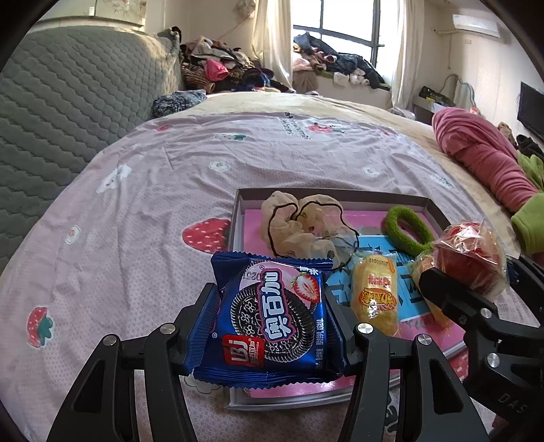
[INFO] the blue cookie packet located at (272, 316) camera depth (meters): 0.09
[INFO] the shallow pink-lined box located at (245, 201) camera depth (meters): 0.26
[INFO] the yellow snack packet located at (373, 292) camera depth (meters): 0.16
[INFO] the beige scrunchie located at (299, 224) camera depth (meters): 0.19
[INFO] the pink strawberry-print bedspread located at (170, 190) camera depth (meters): 0.29
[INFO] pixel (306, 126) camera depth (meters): 0.54
